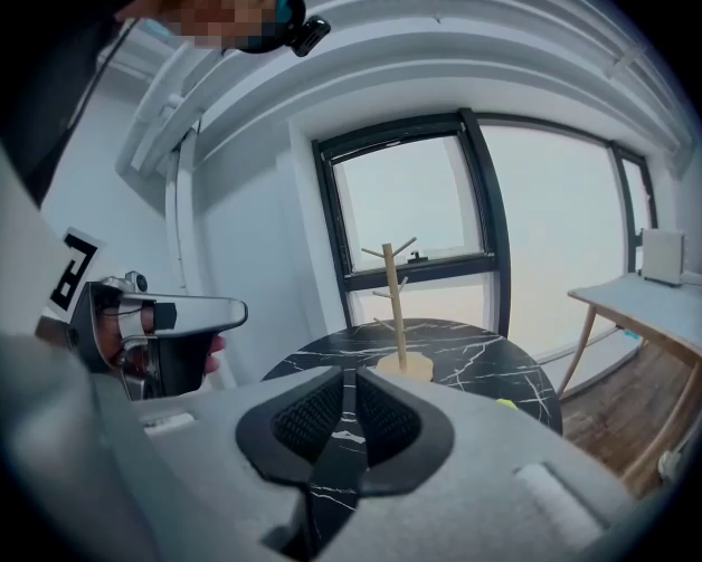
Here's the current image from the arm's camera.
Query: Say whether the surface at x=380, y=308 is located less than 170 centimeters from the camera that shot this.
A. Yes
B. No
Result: A.
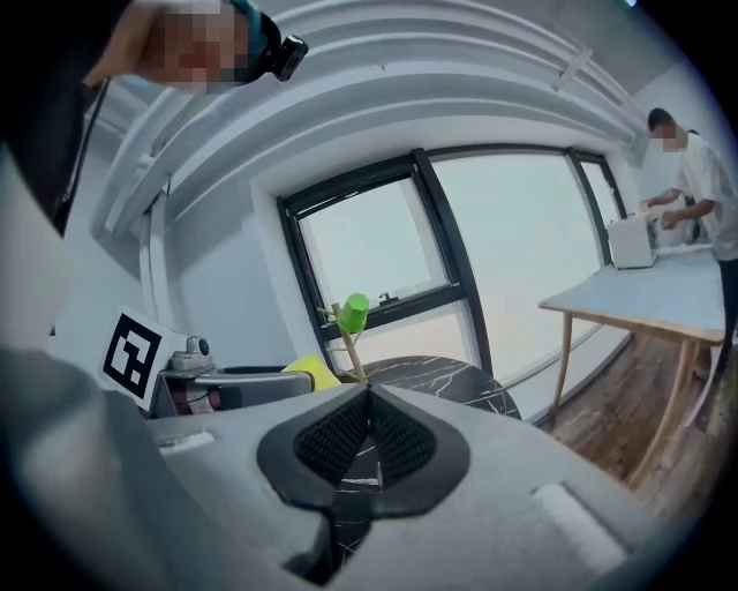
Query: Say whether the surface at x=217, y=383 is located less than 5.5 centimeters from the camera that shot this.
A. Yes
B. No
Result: B.
